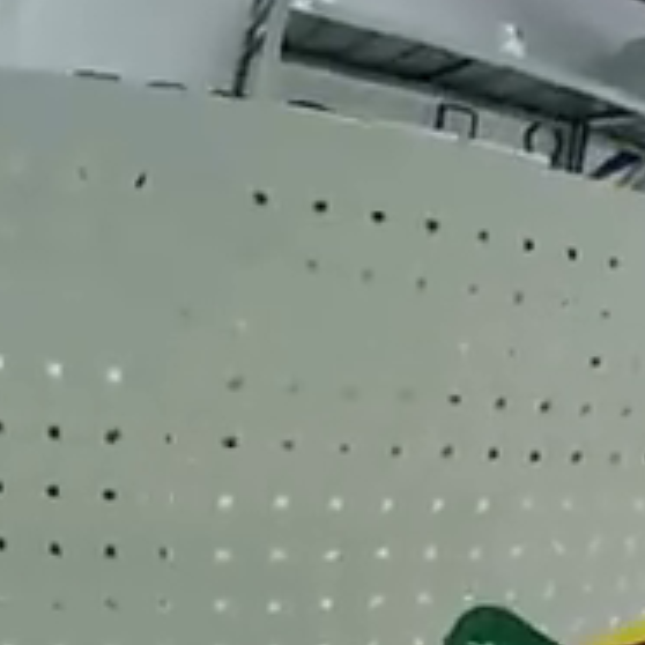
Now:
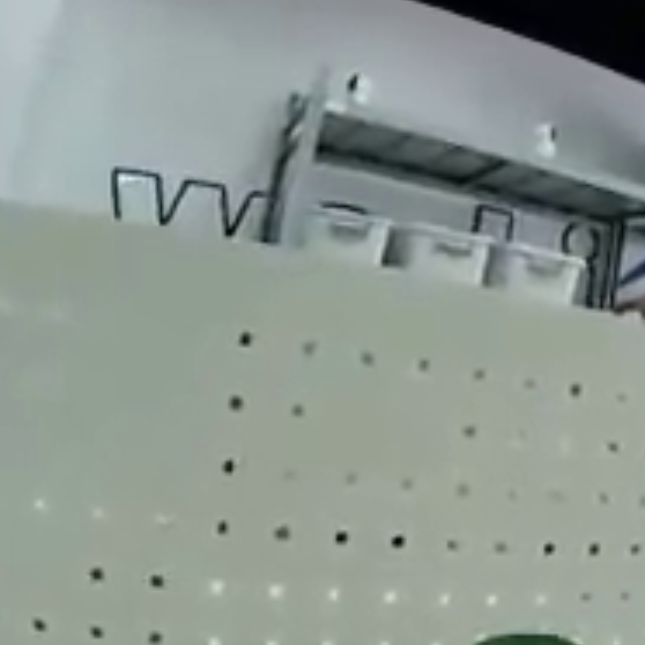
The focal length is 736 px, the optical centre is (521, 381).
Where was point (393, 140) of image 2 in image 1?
[358, 38]
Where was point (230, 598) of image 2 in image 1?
[242, 455]
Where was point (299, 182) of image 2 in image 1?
[265, 79]
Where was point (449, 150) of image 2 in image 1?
[414, 48]
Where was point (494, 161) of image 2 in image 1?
[459, 59]
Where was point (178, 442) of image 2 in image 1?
[194, 300]
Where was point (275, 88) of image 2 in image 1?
out of view
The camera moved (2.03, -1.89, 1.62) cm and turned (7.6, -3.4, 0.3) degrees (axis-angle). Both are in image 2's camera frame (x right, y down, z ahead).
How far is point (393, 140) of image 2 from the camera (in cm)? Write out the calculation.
Same point in image 1: (358, 38)
Lens distortion: too large to triangulate
Depth ≈ 230.9 cm
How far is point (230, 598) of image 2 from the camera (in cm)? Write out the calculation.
Same point in image 1: (242, 455)
Lens distortion: too large to triangulate
Depth ≈ 28.2 cm
